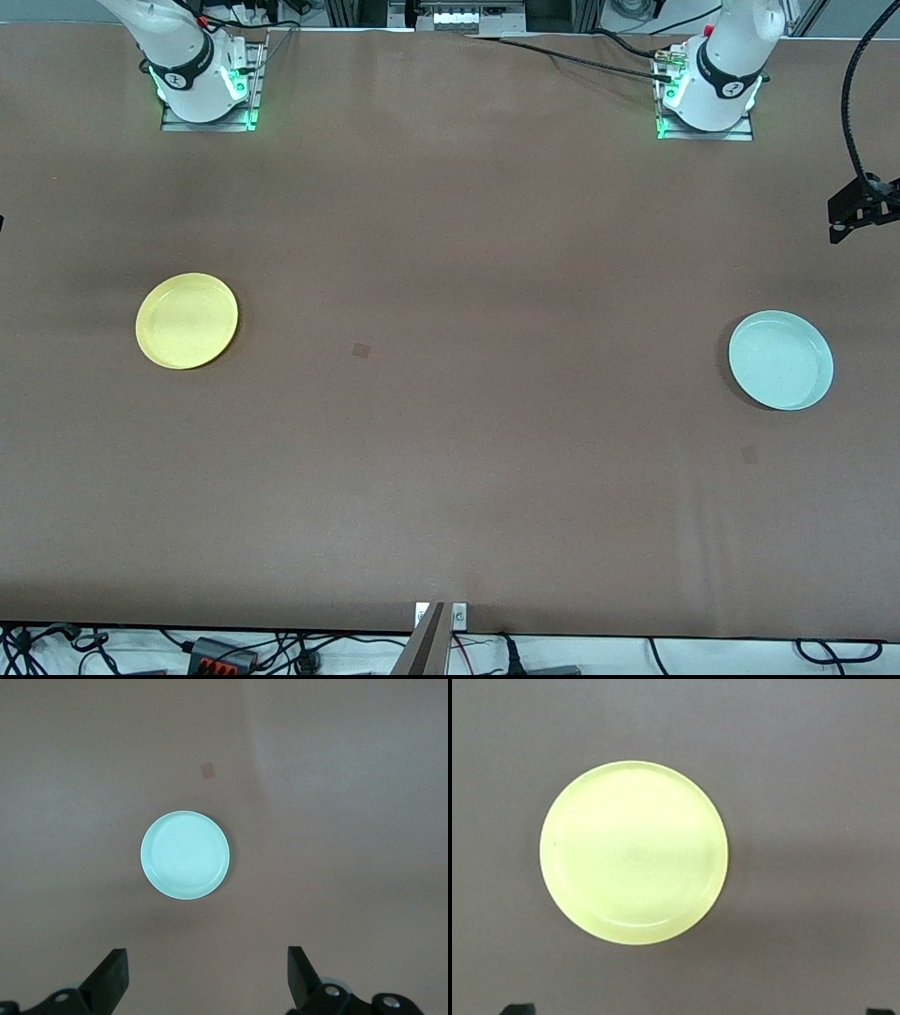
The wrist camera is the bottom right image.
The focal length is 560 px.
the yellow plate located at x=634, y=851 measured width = 7 inches
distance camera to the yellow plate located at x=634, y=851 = 22 inches
